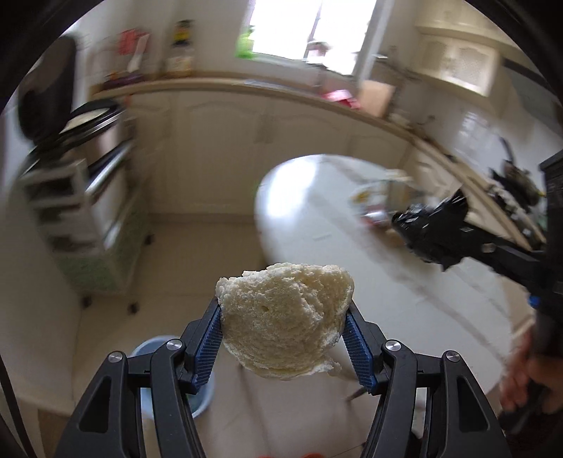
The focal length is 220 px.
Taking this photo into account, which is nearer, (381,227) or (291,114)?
(381,227)

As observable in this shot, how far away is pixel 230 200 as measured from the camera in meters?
1.11

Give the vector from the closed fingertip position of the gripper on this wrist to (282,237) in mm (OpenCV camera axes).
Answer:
(2, -43, 131)

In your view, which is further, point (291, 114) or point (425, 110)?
point (425, 110)

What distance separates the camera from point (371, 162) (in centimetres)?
111.6

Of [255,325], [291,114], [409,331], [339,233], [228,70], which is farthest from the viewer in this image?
[228,70]

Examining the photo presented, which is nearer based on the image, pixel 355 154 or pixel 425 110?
pixel 355 154

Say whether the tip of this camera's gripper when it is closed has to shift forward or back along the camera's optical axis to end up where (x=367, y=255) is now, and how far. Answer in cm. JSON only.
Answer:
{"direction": "forward", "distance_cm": 14.3}

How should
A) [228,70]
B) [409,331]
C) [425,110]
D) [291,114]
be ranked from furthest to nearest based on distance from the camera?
[425,110] > [228,70] > [291,114] > [409,331]

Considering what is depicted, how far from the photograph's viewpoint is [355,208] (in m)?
0.35

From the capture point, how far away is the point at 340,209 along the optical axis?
33.8 centimetres

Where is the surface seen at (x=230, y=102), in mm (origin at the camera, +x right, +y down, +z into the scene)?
(-206, -570, 765)

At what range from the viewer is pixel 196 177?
973 millimetres

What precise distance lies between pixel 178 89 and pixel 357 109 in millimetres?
959

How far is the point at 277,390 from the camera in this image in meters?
0.68

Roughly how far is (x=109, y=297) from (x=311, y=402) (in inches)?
35.67

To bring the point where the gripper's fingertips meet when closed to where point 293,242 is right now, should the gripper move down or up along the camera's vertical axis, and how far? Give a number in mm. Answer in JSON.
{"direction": "up", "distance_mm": 37}

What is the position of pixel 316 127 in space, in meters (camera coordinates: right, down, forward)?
(0.161, -0.533, 0.927)

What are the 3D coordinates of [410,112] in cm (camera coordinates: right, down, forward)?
(108.6, -111.4, 143.9)

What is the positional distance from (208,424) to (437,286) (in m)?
0.74

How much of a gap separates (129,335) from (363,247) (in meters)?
0.86

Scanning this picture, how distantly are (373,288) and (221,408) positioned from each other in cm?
67.4

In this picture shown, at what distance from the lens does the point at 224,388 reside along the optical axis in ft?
2.09

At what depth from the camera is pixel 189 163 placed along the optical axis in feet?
2.99

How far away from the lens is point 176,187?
3.217 ft

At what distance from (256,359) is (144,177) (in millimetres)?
973

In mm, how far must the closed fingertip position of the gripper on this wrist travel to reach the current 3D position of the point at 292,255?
115
